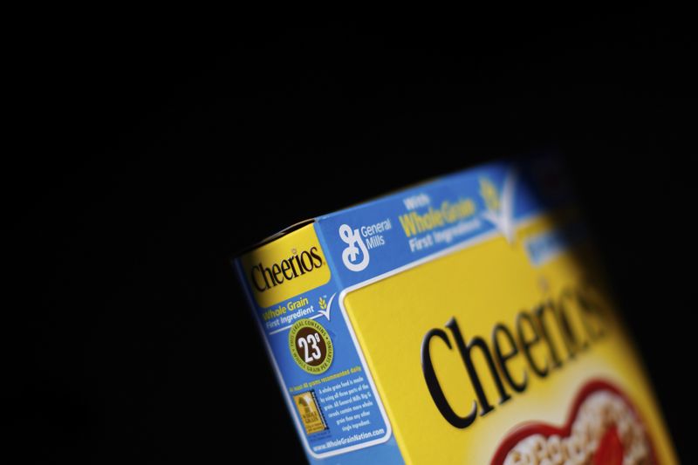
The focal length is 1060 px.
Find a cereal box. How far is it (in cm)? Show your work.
Location: (454, 329)
Endpoints: (244, 283), (642, 371)
Size in pixels = sqrt((642 - 244)**2 + (371 - 283)**2) = 408 px
Real size ~ 20.0 cm
Depth = focal length * real size / size in pixels = 1060 * 20.0 / 408 = 52.0 cm
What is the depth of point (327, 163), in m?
0.732
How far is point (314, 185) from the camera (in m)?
0.723
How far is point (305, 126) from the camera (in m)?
0.730
